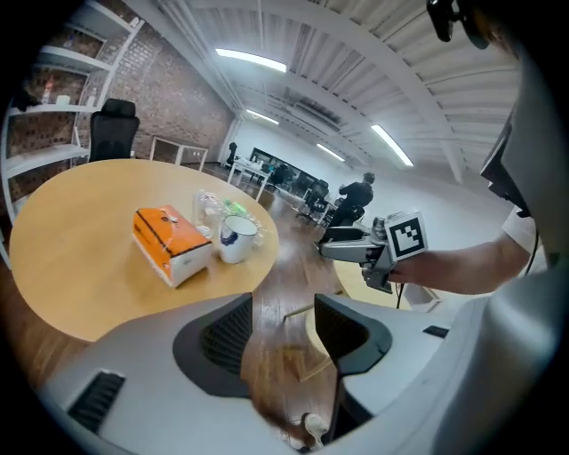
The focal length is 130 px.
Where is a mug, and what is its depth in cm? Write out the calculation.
Location: (232, 253)
Opposite edges: (228, 262), (242, 217)
Apparent size = √((242 − 228)² + (262 − 217)²) = 47 px
Real size ≈ 10.8 cm
Distance = focal length × real size / apparent size = 130 × 10.8 / 47 = 29.9 cm
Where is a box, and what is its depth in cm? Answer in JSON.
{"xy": [174, 247], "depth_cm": 16.4}
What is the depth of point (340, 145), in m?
4.032
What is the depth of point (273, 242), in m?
0.470
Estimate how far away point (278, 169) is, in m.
5.453
